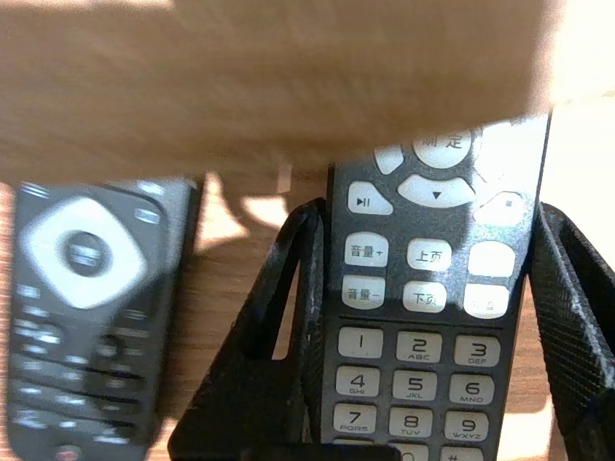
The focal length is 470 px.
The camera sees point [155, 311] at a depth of 14.4 centimeters.
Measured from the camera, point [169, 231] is 13.8 centimeters away.
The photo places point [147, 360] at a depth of 14.9 centimeters.
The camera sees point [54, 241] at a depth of 14.3 centimeters.
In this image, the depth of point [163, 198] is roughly 13.5 centimeters.
